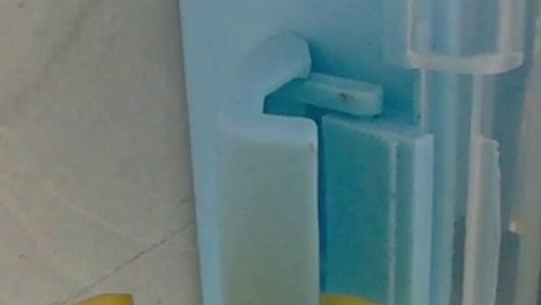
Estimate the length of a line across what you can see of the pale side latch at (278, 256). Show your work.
True span ≈ 1.2 cm
Edges: (221, 258), (318, 256)
Apparent span = √((318 - 221)² + (258 - 256)²) = 97 px
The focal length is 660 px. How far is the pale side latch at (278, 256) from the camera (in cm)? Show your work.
Distance from the camera = focal length · true span / apparent span = 660 · 1.2 / 97 = 8.2 cm
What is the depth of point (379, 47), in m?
0.097
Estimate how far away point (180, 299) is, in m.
0.163
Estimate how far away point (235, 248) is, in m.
0.080
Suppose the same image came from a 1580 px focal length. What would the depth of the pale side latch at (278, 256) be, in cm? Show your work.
Distance from the camera = focal length · true span / apparent span = 1580 · 1.2 / 97 = 19.5 cm
